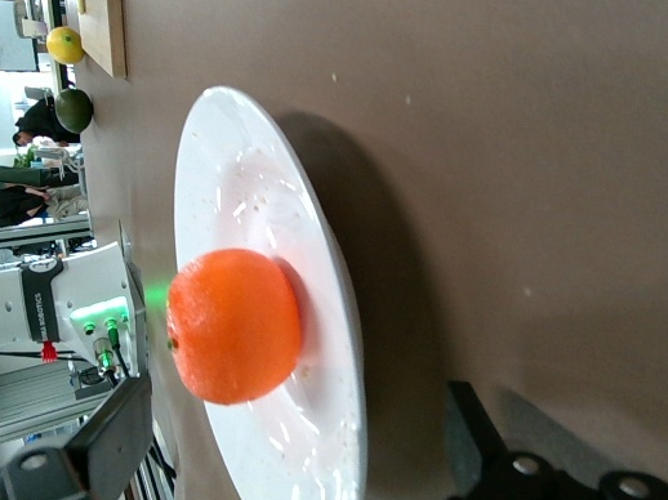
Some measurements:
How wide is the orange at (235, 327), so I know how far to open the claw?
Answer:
62 mm
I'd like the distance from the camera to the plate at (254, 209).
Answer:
277 mm
